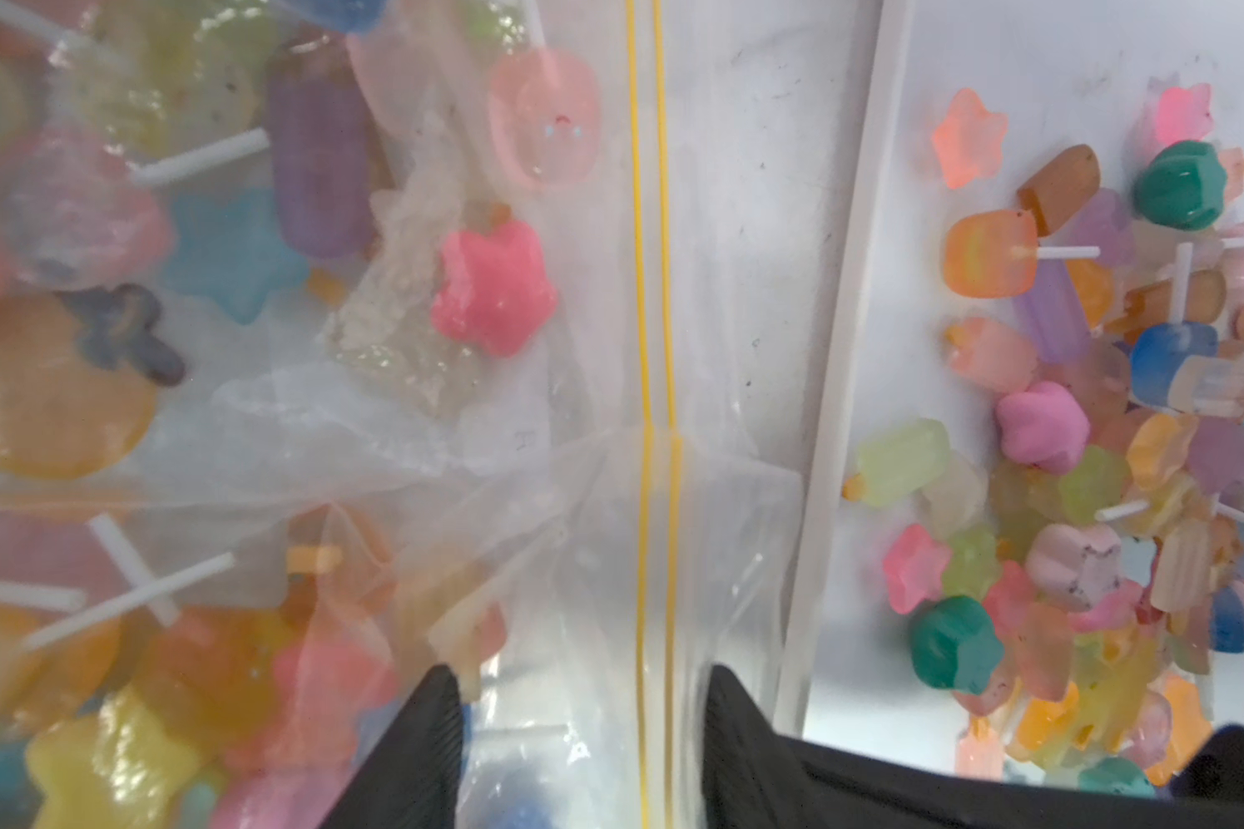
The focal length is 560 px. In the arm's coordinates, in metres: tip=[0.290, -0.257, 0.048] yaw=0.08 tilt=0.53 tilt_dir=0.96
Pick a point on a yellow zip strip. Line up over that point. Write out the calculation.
Yellow zip strip: pixel (643, 579)
Going straight down, the gripper lands at: (545, 623)
Error right in the image ≈ 0.023 m
Error up in the image ≈ 0.006 m
Image right, in the arm's axes = (cos(yaw), sin(yaw)) = (cos(0.08), sin(0.08)) = (0.997, 0.080)
Image up, in the arm's axes = (-sin(yaw), cos(yaw)) = (-0.080, 0.997)
Move = error right × image right + error up × image up = 0.023 × (0.997, 0.080) + 0.006 × (-0.080, 0.997) = (0.022, 0.008) m
Goal = tip + move = (0.290, -0.257) + (0.022, 0.008) = (0.312, -0.249) m
Length of the move = √(0.022² + 0.008²) = 0.023 m
Lined up before the move (within 0.02 m)? 0.023 ≥ 0.02, so no
